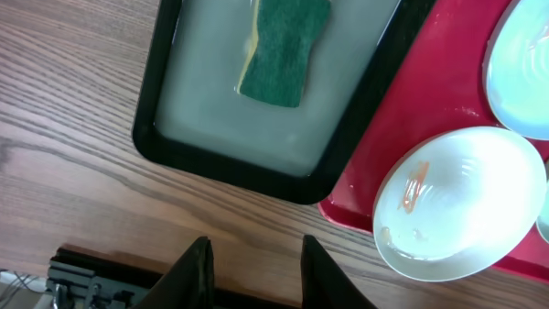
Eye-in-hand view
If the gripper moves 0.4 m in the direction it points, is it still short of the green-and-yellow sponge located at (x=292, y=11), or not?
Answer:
no
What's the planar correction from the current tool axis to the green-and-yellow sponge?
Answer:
0.026 m to the right; 0.065 m up
